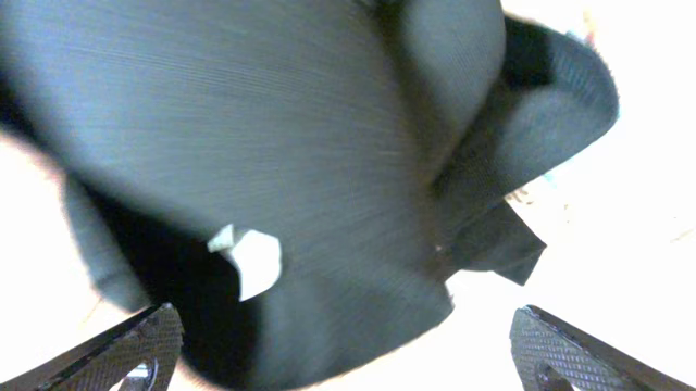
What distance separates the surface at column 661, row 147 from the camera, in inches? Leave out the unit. 7.1
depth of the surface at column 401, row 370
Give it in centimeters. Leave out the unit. 26.5
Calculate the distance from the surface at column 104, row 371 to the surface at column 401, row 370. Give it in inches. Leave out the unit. 9.4
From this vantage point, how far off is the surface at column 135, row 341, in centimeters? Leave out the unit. 7.5
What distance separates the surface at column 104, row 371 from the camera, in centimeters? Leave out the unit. 6.6
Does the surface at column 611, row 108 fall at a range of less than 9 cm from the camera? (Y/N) N
